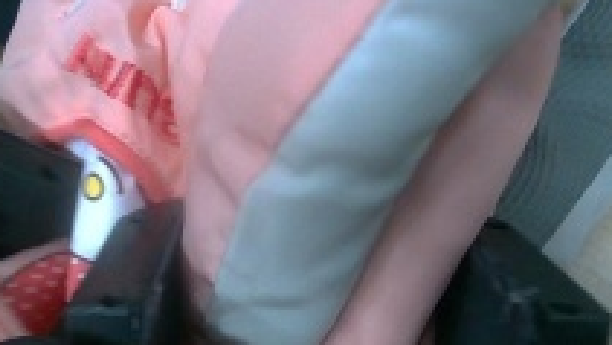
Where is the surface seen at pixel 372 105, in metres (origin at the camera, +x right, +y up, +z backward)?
(0.007, 0.007, -0.065)

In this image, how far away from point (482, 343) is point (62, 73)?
2.84 inches

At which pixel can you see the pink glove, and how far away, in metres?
(329, 100), 0.065 metres

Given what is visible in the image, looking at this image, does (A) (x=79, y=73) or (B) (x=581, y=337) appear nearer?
(B) (x=581, y=337)

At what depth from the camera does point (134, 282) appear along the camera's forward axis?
0.070 m

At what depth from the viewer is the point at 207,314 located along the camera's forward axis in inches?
3.14

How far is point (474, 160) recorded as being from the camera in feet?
0.257

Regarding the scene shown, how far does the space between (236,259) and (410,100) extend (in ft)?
0.091

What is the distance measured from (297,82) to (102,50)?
0.135 ft

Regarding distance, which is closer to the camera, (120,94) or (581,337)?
(581,337)

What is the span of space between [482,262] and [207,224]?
0.115 ft

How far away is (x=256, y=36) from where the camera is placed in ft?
0.231

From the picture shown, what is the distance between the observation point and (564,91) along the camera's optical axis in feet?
0.415

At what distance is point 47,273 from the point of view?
87 mm

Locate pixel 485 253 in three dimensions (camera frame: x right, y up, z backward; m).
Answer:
(0.023, -0.011, -0.082)

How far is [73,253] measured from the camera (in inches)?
3.49

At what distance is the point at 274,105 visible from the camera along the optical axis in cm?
6.9
